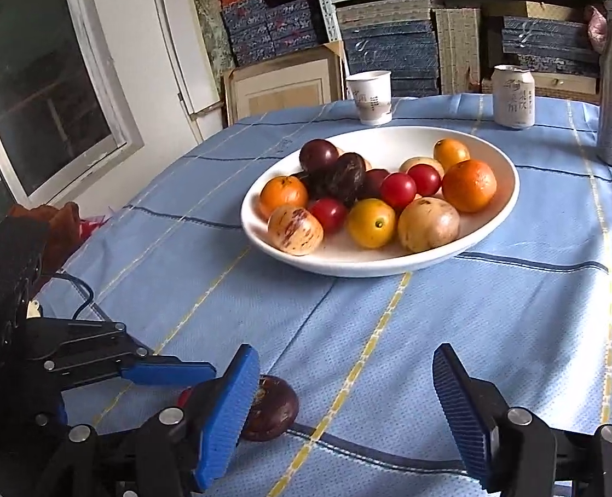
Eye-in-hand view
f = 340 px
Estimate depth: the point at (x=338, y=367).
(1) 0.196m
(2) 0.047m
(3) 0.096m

1

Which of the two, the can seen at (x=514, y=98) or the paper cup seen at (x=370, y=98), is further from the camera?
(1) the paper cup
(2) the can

1

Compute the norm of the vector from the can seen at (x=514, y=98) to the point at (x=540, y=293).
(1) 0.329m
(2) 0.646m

1

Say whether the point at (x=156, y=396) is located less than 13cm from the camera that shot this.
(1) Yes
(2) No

2

